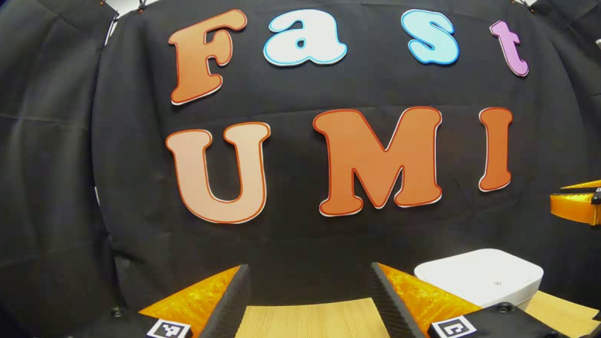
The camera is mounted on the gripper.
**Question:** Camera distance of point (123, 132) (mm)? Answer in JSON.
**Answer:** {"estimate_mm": 552}

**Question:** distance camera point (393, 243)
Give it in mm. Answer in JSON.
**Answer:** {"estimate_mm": 577}

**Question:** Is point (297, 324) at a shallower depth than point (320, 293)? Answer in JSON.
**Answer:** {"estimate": true}

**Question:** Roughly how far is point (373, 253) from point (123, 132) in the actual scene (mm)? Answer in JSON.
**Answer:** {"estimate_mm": 793}

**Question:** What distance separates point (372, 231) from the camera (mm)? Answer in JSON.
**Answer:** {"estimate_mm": 578}

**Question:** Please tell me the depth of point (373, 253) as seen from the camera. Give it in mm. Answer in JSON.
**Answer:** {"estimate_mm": 581}

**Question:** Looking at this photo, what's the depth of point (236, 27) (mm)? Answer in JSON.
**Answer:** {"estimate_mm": 574}

